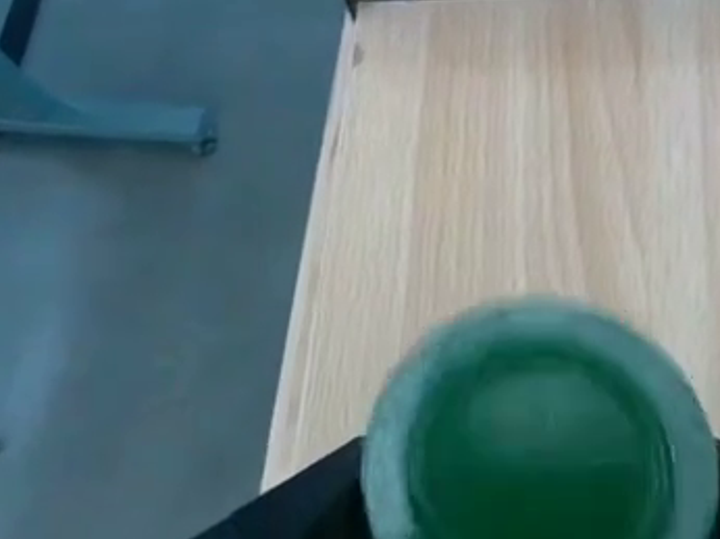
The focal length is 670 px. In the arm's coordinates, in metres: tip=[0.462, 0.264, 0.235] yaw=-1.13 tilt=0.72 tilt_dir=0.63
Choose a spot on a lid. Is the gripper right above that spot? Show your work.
Lid: at (415, 498)
Going straight down, the gripper lands at: (525, 477)
Error right in the picture ≈ -0.011 m
Error up in the picture ≈ -0.008 m
Picture right, in the arm's axes = (cos(yaw), sin(yaw)) = (cos(-1.13), sin(-1.13)) = (0.427, -0.904)
Picture up, in the arm's axes = (-sin(yaw), cos(yaw)) = (0.904, 0.427)
Move = error right * picture right + error up * picture up = -0.011 * (0.427, -0.904) + (-0.008) * (0.904, 0.427) = (-0.012, 0.007) m
New position = tip + move = (0.462, 0.264) + (-0.012, 0.007) = (0.450, 0.271) m
Length of the move = sqrt((-0.012)^2 + 0.007^2) = 0.014 m
Lined up (within 0.02 m)? 0.014 < 0.02, so yes
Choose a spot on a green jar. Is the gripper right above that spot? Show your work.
Green jar: at (544, 469)
Going straight down, the gripper lands at: (525, 477)
Error right in the picture ≈ 0.004 m
Error up in the picture ≈ -0.005 m
Picture right, in the arm's axes = (cos(yaw), sin(yaw)) = (cos(-1.13), sin(-1.13)) = (0.427, -0.904)
Picture up, in the arm's axes = (-sin(yaw), cos(yaw)) = (0.904, 0.427)
Move = error right * picture right + error up * picture up = 0.004 * (0.427, -0.904) + (-0.005) * (0.904, 0.427) = (-0.003, -0.006) m
New position = tip + move = (0.462, 0.264) + (-0.003, -0.006) = (0.459, 0.258) m
Length of the move = sqrt((-0.003)^2 + (-0.006)^2) = 0.007 m
Lined up (within 0.02 m)? 0.007 < 0.02, so yes
